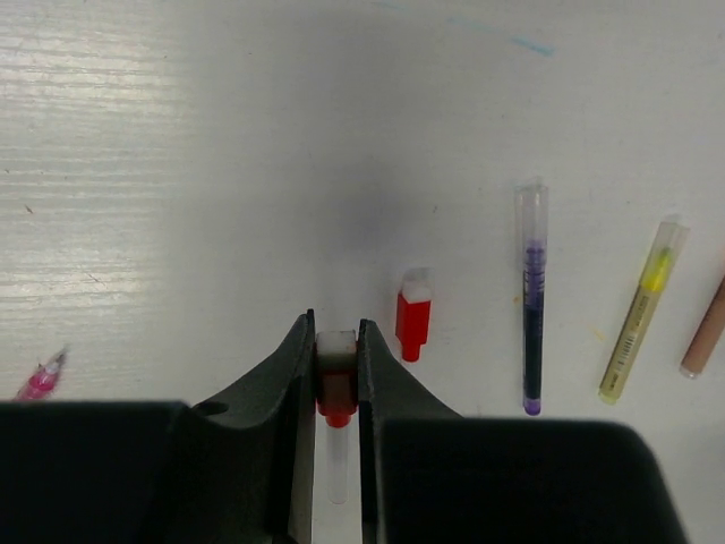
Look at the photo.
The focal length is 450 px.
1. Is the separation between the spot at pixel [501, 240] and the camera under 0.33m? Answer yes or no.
Yes.
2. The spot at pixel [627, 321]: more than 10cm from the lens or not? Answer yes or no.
Yes.
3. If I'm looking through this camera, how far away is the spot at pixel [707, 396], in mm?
328mm.
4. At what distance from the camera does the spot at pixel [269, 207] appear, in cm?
18.0cm.
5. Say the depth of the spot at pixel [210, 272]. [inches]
7.2in.
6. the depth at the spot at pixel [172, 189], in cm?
16.7cm.
